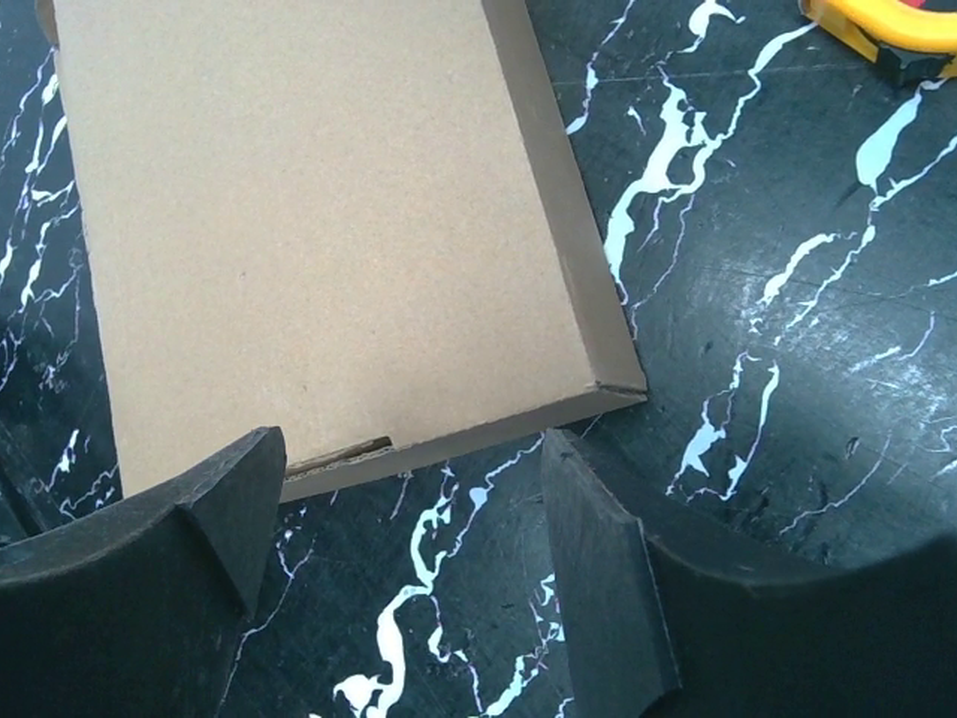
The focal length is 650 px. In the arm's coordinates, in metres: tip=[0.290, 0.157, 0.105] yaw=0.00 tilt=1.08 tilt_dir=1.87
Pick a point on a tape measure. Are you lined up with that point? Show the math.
Tape measure: at (927, 38)
Spot straight below the gripper: (467, 442)
Offset right in the image: about 0.115 m
Offset up in the image: about 0.101 m
Image right, in the arm's axes = (cos(yaw), sin(yaw)) = (cos(0.00), sin(0.00)) = (1.000, 0.000)
Image up, in the arm's axes = (-sin(yaw), cos(yaw)) = (0.000, 1.000)
Move = offset right * image right + offset up * image up = 0.115 * (1.000, 0.000) + 0.101 * (0.000, 1.000) = (0.115, 0.101) m
New position = tip + move = (0.290, 0.157) + (0.115, 0.101) = (0.405, 0.258) m
Distance to move = sqrt(0.115^2 + 0.101^2) = 0.153 m
Lined up (within 0.02 m)? 0.153 >= 0.02, so no
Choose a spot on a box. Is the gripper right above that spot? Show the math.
Box: at (355, 292)
Spot straight below the gripper: (467, 442)
Offset right in the image: about -0.035 m
Offset up in the image: about 0.045 m
Image right, in the arm's axes = (cos(yaw), sin(yaw)) = (cos(0.00), sin(0.00)) = (1.000, 0.000)
Image up, in the arm's axes = (-sin(yaw), cos(yaw)) = (0.000, 1.000)
Move = offset right * image right + offset up * image up = -0.035 * (1.000, 0.000) + 0.045 * (0.000, 1.000) = (-0.035, 0.045) m
New position = tip + move = (0.290, 0.157) + (-0.035, 0.045) = (0.255, 0.202) m
Distance to move = sqrt((-0.035)^2 + 0.045^2) = 0.057 m
Lined up (within 0.02 m)? 0.057 >= 0.02, so no
